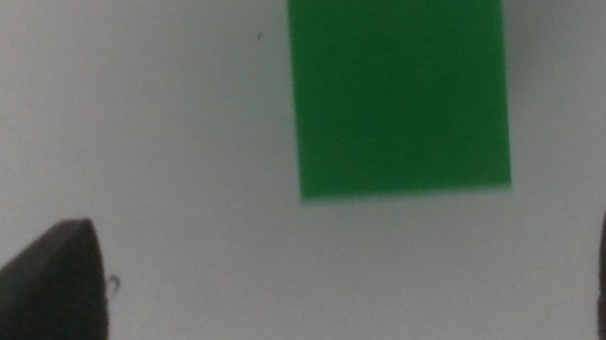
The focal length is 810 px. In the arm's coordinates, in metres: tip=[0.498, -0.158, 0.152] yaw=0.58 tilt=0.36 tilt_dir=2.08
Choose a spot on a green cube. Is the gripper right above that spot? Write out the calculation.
Green cube: pixel (398, 40)
Going straight down, the gripper lands at: (351, 191)
Offset right in the picture ~ 0.012 m
Offset up in the picture ~ 0.033 m
Picture right, in the arm's axes = (cos(yaw), sin(yaw)) = (cos(0.58), sin(0.58)) = (0.836, 0.548)
Picture up, in the arm's axes = (-sin(yaw), cos(yaw)) = (-0.548, 0.836)
Move = offset right * picture right + offset up * picture up = 0.012 * (0.836, 0.548) + 0.033 * (-0.548, 0.836) = (-0.008, 0.034) m
Target = tip + move = (0.498, -0.158) + (-0.008, 0.034) = (0.490, -0.124) m
Distance to move = sqrt((-0.008)**2 + 0.034**2) = 0.035 m
Lined up (within 0.02 m)? 0.035 >= 0.02, so no
